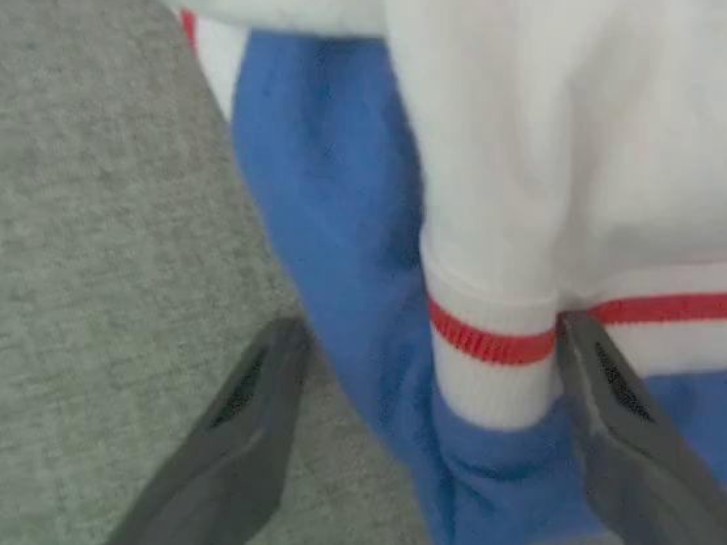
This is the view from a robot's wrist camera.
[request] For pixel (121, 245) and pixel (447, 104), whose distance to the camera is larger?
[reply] The farther one is pixel (121, 245).
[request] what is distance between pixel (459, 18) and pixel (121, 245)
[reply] They're about 5.9 centimeters apart.
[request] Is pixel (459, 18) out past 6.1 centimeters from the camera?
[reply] Yes
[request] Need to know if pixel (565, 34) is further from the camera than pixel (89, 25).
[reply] No
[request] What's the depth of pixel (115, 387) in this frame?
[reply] Its depth is about 10.0 centimeters.
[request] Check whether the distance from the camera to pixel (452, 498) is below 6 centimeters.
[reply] No
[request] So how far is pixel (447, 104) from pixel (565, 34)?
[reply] Roughly 1.9 centimeters in a straight line.
